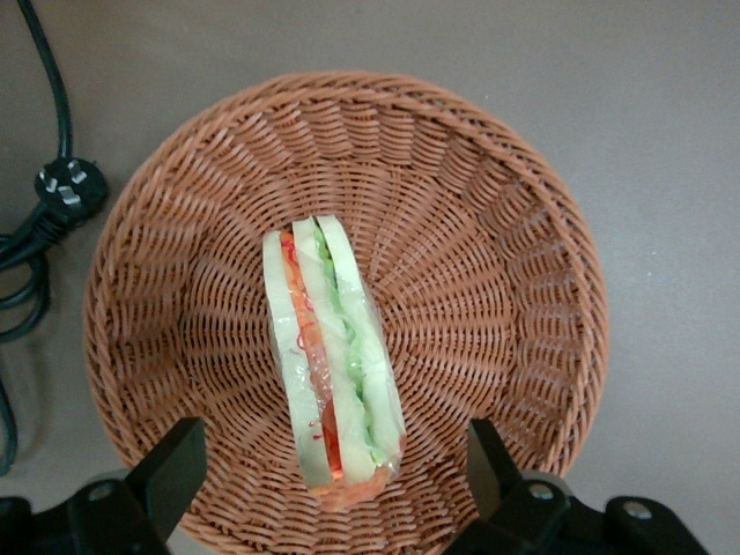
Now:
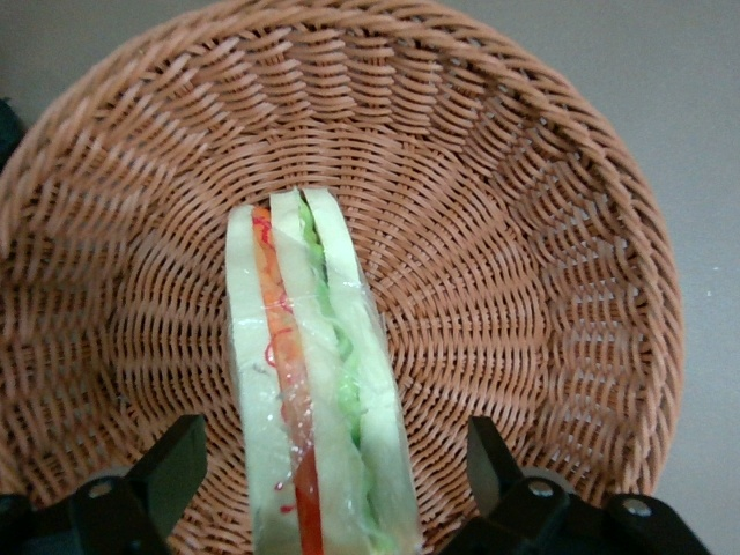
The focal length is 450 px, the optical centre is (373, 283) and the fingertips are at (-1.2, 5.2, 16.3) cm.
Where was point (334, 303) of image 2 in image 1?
[343, 303]
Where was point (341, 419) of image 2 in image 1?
[348, 381]
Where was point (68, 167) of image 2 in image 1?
[148, 214]
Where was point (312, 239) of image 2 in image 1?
[325, 256]
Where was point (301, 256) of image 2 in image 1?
[317, 269]
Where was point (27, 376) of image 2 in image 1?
[130, 364]
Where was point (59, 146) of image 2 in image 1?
[143, 201]
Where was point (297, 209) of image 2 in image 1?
[313, 233]
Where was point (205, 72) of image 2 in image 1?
[239, 137]
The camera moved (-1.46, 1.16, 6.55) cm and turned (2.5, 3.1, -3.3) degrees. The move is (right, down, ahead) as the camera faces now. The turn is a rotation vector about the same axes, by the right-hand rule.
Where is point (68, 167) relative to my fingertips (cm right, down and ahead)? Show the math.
Match in image 1: (148, 214)
Lens distortion: small
With the camera's turn undone = (148, 214) rotated by (-2.5, -3.1, 3.3) degrees = (122, 218)
Disparity in x = 122 - 68 = 54 px
Pixels from centre = 122 - 373 = -251 px
Depth = (focal length * move right - pixels from centre * move ahead) / disparity = (450 * (-1.46) - (-251) * 6.55) / 54 = (-657 - (-1644.05)) / 54 = 987.05 / 54 = 18.3 cm
Right of the camera = (x - centre x) * depth / focal length = (68 - 373) * 18.3 / 450 = -12.4 cm
Down from the camera = (y - centre y) * depth / focal length = (167 - 283) * 18.3 / 450 = -4.7 cm
Offset = (right, down, depth) - fingertips = (-12.4, -4.7, 18.3) - (-1.2, 5.2, 16.3) = (-11.2, -9.9, 2.0) cm
Would closing now pinch that exact spot? no
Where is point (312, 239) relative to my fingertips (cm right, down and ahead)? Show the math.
Match in image 1: (325, 256)
Lens distortion: small
With the camera's turn undone = (325, 256) rotated by (-2.5, -3.1, 3.3) degrees = (301, 272)
Disparity in y = 272 - 239 = 33 px
Pixels from centre = 272 - 283 = -11 px
Depth = (focal length * move down - pixels from centre * move ahead) / disparity = (450 * 1.16 - (-11) * 6.55) / 33 = (522 - (-72.05)) / 33 = 594.05 / 33 = 18.0 cm
Right of the camera = (x - centre x) * depth / focal length = (312 - 373) * 18.0 / 450 = -2.4 cm
Down from the camera = (y - centre y) * depth / focal length = (239 - 283) * 18.0 / 450 = -1.8 cm
Offset = (right, down, depth) - fingertips = (-2.4, -1.8, 18.0) - (-1.2, 5.2, 16.3) = (-1.2, -7.0, 1.7) cm
Would closing now pinch that exact spot? no
